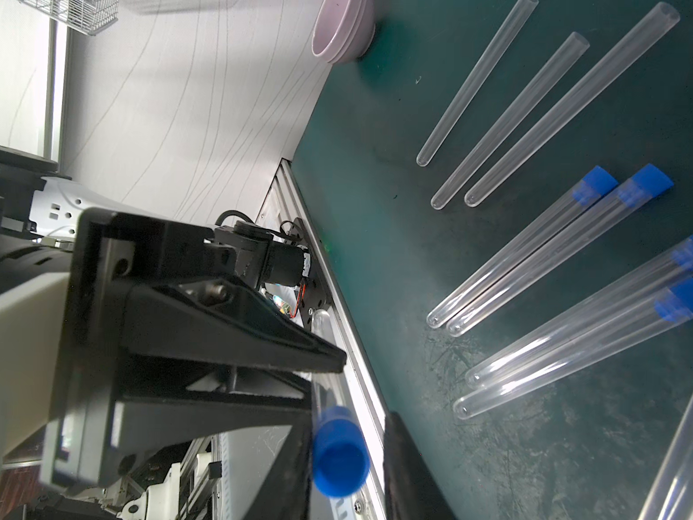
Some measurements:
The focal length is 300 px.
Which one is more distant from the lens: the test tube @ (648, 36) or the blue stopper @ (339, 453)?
My answer is the test tube.
